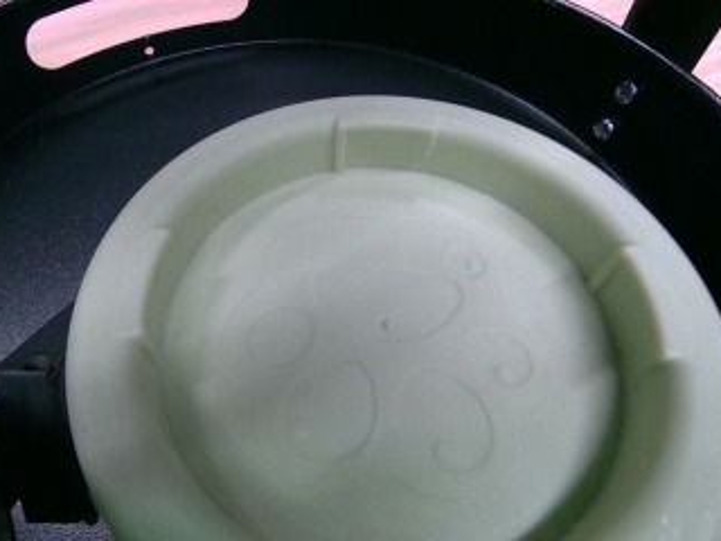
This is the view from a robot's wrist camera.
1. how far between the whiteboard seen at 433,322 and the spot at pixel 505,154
not in view
